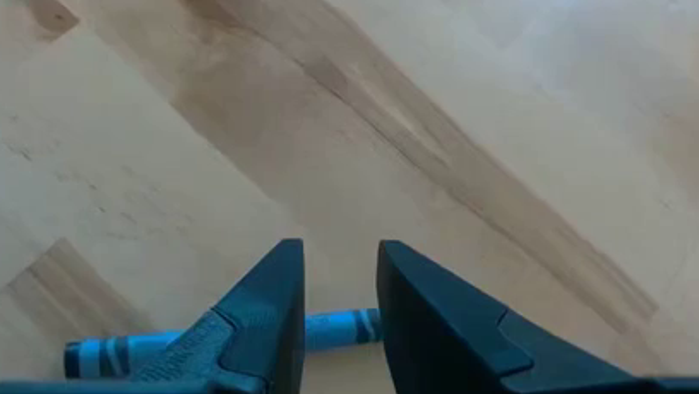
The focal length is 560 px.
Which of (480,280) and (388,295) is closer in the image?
(388,295)

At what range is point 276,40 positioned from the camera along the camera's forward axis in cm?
16.5

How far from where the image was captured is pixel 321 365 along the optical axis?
143mm

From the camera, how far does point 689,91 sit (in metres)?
0.195

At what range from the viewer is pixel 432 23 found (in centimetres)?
17.9

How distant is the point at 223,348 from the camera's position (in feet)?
0.210

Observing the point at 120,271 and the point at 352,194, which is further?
the point at 352,194

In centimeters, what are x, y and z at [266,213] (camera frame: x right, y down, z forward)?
(-2.3, 0.4, 15.0)

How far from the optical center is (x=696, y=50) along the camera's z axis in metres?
0.201

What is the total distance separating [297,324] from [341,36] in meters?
0.112

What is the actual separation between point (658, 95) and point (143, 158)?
0.542 ft

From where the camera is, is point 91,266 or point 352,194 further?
point 352,194

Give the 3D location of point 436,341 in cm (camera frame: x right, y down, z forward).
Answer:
(1.2, 2.0, 7.9)

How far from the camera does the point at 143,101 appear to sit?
0.150 meters

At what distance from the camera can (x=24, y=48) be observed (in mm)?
146

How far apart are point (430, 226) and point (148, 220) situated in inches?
3.03

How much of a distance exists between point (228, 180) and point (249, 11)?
0.178 ft

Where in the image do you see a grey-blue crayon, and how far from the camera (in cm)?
(125, 355), 12.7 cm
